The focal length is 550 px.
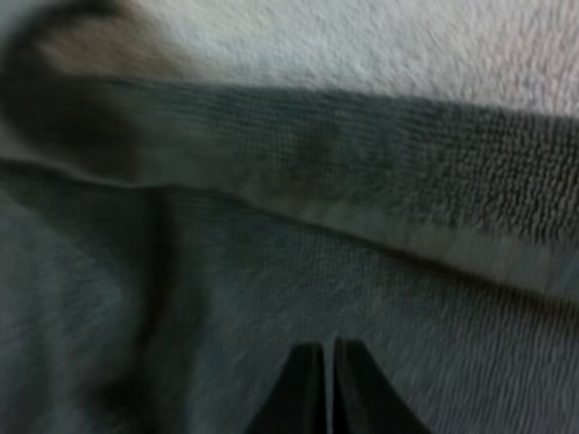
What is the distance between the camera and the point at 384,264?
167 mm

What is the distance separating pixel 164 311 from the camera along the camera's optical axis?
194mm

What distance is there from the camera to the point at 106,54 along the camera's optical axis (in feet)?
0.574

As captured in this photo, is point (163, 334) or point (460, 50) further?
point (163, 334)

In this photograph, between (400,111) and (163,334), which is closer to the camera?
(400,111)

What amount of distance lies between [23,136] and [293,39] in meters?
0.099

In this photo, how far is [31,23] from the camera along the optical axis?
0.584 feet

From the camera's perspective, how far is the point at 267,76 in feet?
0.537

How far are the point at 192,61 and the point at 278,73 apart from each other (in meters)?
0.028

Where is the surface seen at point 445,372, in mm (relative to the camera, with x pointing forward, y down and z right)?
(169, 45, 46)

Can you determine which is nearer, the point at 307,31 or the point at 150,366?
the point at 307,31

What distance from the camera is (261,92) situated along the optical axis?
0.166 metres

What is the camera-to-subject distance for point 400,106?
6.06 inches

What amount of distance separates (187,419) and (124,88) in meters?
0.118

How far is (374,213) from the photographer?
0.543 ft

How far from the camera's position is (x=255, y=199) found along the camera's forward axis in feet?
0.567

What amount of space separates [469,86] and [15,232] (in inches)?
6.39

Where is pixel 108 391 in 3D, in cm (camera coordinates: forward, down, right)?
(20.8, 6.2, -7.0)

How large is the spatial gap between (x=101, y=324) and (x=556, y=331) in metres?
0.150

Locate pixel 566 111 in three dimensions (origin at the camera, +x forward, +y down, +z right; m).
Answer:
(0.141, -0.029, 0.069)
